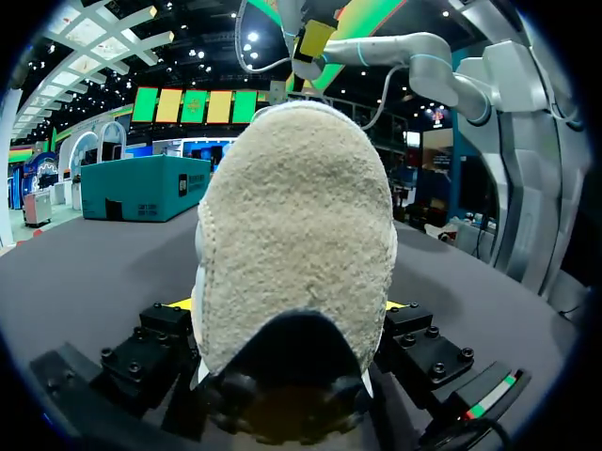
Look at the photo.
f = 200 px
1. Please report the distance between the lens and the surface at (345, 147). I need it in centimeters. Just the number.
6.1
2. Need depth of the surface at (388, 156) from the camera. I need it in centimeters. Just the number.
245.5
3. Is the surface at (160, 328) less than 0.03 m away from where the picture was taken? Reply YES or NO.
NO
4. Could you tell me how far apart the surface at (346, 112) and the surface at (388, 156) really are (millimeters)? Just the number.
863
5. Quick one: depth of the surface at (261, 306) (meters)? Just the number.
0.054
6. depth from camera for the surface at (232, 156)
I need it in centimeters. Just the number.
6.1
